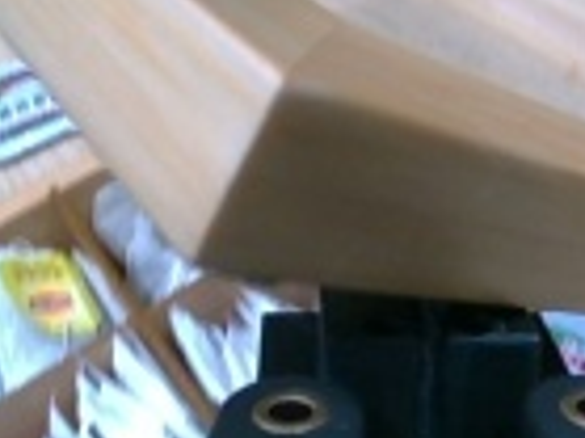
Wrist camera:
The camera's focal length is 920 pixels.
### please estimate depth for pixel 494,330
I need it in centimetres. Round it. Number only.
8

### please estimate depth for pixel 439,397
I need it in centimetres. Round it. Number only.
8

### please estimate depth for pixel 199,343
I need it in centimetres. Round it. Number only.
26

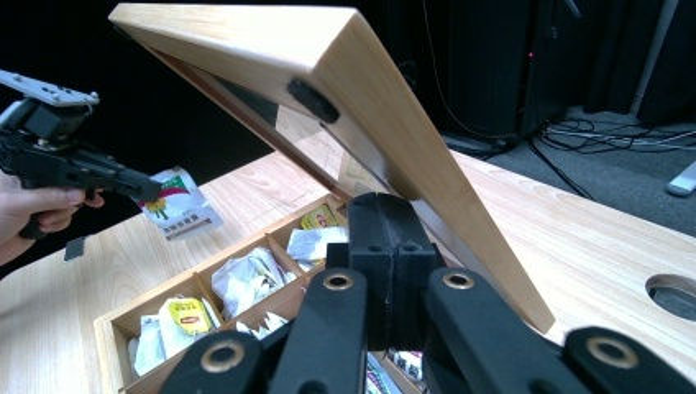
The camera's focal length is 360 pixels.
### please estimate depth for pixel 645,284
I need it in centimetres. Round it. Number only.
32

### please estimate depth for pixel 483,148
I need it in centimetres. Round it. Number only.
179

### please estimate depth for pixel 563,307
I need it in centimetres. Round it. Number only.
31

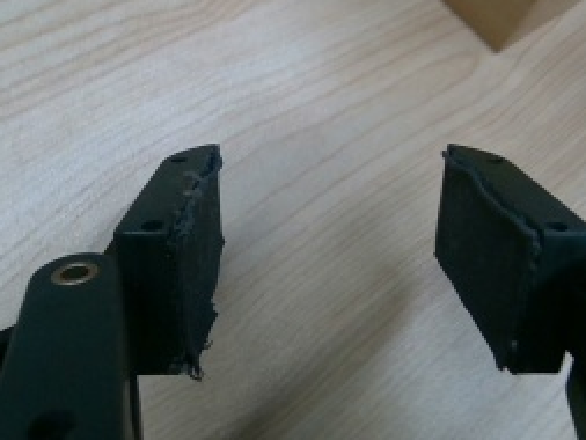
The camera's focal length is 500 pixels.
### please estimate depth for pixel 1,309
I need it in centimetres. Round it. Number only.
10

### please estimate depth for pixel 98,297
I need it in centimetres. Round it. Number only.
6

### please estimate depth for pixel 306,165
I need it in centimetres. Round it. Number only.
12

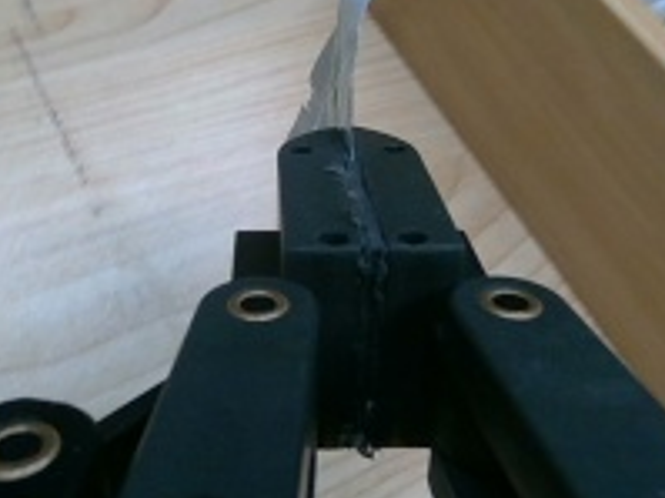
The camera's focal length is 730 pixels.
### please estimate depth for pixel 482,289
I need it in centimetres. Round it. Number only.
8

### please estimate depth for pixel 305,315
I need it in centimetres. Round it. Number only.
8

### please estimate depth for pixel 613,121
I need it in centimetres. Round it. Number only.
20

